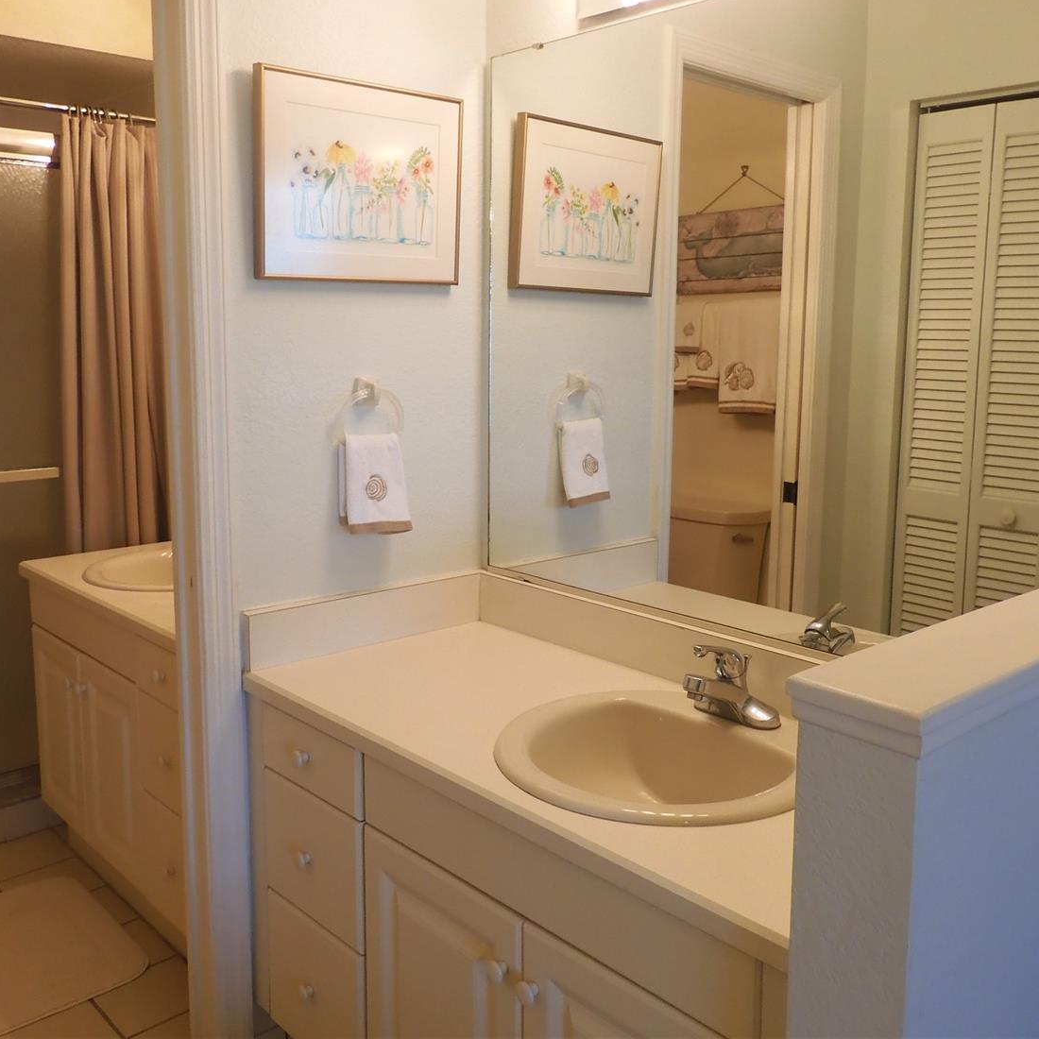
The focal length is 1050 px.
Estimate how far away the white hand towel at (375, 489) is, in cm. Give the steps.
Opposite edges: (374, 433), (374, 532)
Physical span ≈ 19.1 cm
Apparent span = 532 - 433 = 99 px
Distance = focal length × physical span / apparent span = 1050 × 19.1 / 99 = 202.6 cm
